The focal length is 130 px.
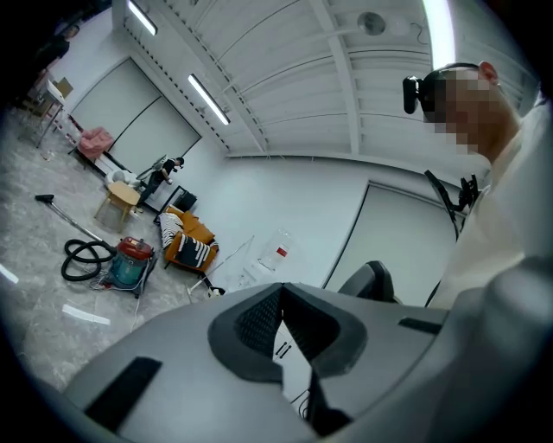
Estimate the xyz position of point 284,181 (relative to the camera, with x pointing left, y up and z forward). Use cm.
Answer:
(-8.8, 68.5, 217.1)

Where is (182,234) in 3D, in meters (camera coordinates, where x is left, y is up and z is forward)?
(1.271, -0.176, 1.493)

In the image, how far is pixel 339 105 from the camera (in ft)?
4.050

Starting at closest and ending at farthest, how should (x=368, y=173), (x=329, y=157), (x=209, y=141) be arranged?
(x=368, y=173)
(x=329, y=157)
(x=209, y=141)

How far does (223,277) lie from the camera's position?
68.97 inches

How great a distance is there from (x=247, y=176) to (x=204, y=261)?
75.62 inches

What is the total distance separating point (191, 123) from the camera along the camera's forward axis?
2.806m

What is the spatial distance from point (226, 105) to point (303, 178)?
229.8 centimetres

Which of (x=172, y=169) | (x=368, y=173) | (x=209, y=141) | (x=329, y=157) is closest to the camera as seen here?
(x=368, y=173)

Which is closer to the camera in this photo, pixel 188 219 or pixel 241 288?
pixel 241 288

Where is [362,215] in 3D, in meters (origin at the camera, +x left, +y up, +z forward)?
(-1.063, 0.084, 1.520)

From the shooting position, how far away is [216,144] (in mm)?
3538

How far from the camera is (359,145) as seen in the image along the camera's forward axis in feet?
4.772

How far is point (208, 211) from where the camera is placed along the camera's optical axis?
280.7 cm

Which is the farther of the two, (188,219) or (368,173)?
(188,219)

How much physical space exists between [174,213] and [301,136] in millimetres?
3023

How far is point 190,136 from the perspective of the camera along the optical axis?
3.018 metres

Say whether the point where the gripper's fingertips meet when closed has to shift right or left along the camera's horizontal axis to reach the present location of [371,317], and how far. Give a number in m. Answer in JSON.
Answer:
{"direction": "right", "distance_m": 0.043}

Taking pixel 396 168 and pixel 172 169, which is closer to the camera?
pixel 396 168

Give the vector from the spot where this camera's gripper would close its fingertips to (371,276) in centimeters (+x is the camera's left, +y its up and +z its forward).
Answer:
(-9.5, -0.9, 1.4)

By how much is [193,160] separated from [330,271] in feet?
14.062

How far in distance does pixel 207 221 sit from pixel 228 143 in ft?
8.316

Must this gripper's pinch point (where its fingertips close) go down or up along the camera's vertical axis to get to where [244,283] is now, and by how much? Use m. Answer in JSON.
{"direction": "down", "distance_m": 0.575}

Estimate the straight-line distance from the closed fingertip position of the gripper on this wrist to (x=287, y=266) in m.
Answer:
1.412

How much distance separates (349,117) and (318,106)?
0.505 m

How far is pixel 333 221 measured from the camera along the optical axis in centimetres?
146.9

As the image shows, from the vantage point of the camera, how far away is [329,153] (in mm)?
1818
